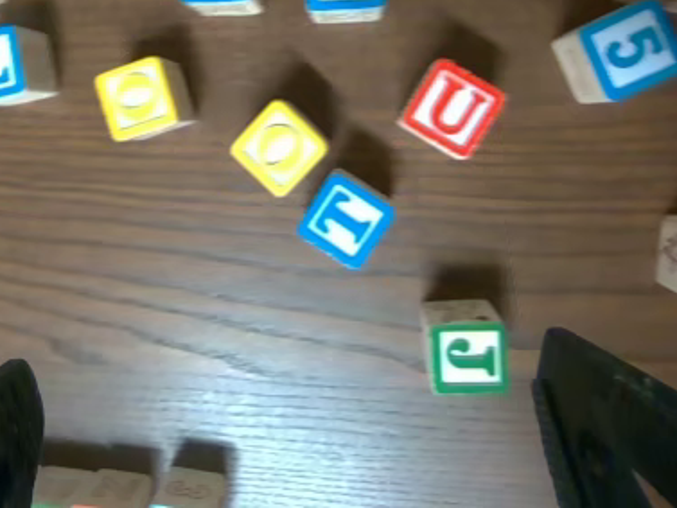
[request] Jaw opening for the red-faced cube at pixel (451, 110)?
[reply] 3.2 cm
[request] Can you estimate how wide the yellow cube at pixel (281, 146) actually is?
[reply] 3.2 cm
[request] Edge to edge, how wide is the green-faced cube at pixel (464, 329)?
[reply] 3.1 cm
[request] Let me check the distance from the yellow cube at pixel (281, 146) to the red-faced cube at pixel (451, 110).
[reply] 6.9 cm
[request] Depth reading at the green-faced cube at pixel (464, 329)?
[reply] 23.6 cm
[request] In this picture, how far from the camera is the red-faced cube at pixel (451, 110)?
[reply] 22.8 cm
